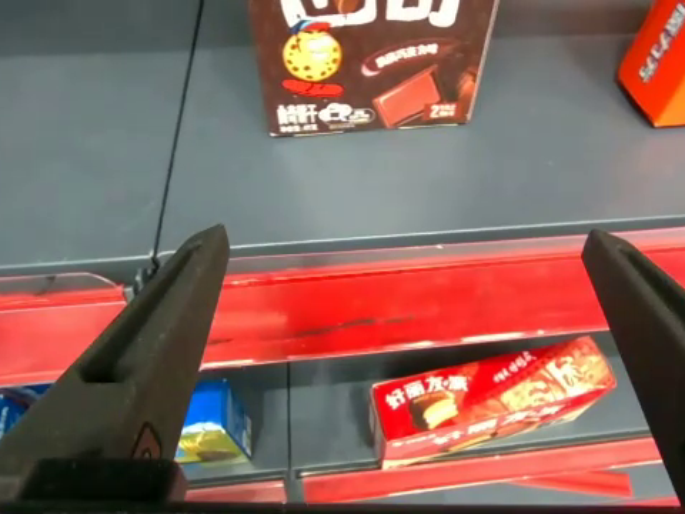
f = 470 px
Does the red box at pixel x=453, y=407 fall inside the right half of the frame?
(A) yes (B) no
A
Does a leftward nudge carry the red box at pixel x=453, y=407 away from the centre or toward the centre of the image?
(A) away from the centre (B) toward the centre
B
